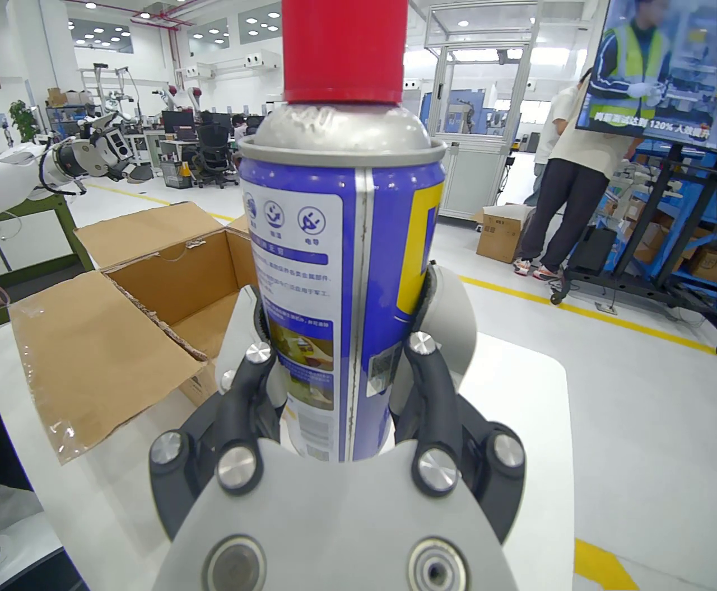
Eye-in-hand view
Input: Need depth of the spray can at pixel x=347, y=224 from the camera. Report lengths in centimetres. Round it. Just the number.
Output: 7
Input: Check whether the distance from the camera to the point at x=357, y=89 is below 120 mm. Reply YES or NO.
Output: YES
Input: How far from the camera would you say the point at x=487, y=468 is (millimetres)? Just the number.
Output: 64
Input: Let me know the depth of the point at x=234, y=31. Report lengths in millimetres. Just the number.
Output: 4887
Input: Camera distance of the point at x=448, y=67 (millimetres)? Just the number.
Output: 2858
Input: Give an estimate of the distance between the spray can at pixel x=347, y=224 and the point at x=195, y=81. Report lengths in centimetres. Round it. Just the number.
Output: 753
